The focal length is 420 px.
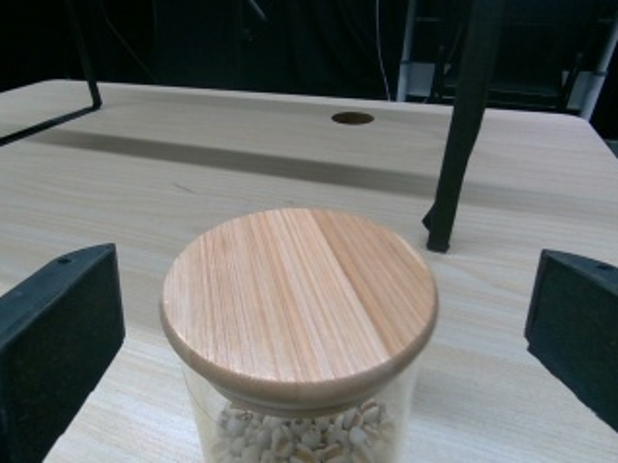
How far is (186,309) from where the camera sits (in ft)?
0.31

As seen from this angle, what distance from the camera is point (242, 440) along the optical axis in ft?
0.30

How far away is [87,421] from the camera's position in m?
0.16

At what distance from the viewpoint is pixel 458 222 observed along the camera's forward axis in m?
0.29

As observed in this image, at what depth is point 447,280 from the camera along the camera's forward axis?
0.782ft

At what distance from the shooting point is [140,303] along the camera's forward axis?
8.61 inches

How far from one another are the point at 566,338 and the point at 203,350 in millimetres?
72

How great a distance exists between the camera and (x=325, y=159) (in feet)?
1.27

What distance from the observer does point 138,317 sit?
0.21 m

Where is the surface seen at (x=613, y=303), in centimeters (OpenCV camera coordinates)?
(5.2, 1.2, 7.4)

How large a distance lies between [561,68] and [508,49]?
0.20m

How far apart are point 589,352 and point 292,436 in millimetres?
59

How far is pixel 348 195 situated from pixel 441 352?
0.16 metres

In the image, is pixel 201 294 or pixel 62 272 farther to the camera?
pixel 201 294

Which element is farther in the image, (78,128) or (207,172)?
(78,128)

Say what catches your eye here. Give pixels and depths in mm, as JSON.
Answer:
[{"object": "jar", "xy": [300, 319], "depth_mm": 91}]

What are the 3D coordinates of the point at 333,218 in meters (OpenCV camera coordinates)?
(0.007, -0.004, 0.127)

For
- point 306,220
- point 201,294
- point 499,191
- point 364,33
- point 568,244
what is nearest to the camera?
point 201,294
